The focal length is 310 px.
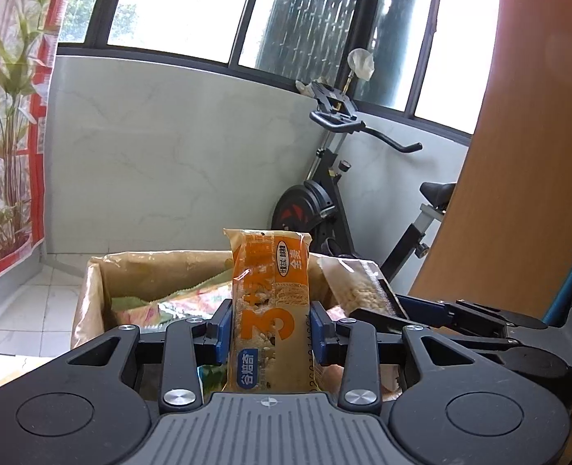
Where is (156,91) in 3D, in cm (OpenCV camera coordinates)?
(-60.7, -66.6, 125.1)

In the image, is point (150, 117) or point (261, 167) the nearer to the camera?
point (150, 117)

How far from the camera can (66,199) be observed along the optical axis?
1.226 meters

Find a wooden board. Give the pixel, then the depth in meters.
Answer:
(521, 161), 0.436 meters

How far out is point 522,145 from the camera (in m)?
0.429

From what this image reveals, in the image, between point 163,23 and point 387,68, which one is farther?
point 387,68

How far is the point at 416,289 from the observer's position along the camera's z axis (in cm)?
65.3

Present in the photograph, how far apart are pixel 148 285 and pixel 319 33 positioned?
1.936 meters

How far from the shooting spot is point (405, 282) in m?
1.163

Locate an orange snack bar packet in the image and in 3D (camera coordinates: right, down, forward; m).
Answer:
(271, 268), at (-0.007, 0.016, 0.139)

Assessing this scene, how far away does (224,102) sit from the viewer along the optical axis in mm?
1439

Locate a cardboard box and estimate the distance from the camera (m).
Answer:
[94, 284], 0.207 m

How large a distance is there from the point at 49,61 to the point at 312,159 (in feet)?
4.955

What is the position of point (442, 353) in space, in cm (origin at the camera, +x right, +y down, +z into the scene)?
(4.8, 3.7, 8.1)

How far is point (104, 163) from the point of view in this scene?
4.144 ft

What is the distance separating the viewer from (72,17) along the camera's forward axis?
95.9 cm

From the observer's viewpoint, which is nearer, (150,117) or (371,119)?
(150,117)

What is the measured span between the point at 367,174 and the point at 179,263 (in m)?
1.444

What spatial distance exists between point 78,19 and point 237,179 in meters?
1.274

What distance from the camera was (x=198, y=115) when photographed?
1404mm
